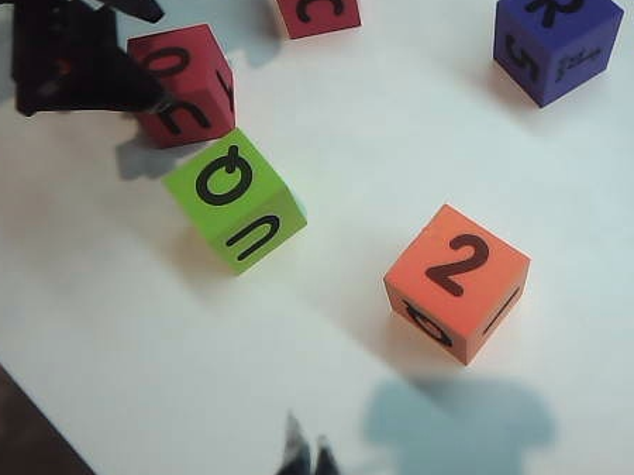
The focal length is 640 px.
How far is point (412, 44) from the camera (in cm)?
43.3
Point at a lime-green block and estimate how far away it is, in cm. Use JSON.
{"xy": [227, 188], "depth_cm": 34.2}
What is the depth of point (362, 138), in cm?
40.5
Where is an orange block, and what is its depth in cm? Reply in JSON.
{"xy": [455, 282], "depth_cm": 30.2}
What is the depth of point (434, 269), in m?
0.306
